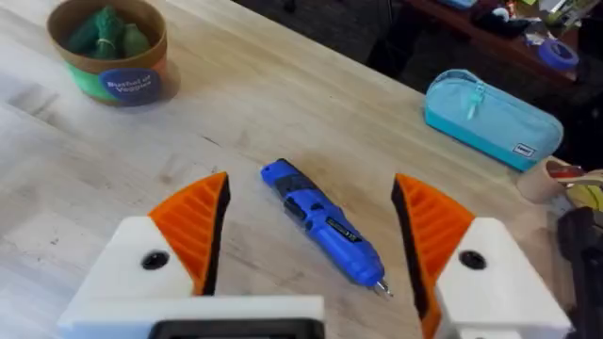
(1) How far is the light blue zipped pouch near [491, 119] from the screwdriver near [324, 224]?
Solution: Around 35.0 cm.
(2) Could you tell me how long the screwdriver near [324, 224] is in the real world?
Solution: Around 23.4 cm.
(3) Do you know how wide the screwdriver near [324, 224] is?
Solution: Around 5.0 cm.
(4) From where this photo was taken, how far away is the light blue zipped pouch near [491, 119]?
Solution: Around 57.0 cm.
